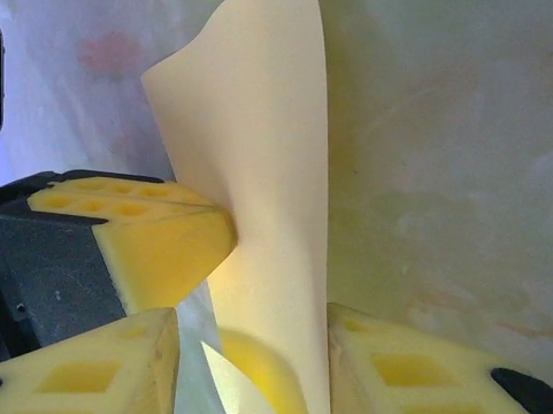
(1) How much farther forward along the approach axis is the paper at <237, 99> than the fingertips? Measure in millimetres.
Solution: About 48 millimetres.
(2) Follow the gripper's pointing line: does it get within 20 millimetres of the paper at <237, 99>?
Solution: No.
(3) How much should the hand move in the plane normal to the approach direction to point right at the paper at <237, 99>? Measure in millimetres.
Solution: Left 2 millimetres / up 34 millimetres.
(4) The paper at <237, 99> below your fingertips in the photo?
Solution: No.
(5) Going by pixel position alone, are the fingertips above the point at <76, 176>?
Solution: No.
